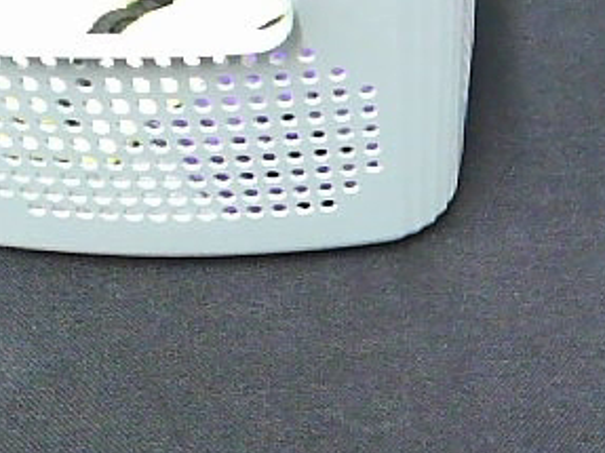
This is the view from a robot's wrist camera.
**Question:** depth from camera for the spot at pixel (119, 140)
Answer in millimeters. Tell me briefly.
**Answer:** Approximately 383 mm.

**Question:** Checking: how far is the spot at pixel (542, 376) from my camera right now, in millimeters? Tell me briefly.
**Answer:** Around 376 mm.

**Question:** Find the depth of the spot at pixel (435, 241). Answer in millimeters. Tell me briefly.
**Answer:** Roughly 426 mm.

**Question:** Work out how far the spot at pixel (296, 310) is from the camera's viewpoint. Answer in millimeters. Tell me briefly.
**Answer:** Somewhere near 413 mm.

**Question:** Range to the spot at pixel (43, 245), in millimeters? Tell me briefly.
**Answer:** I'd estimate 440 mm.

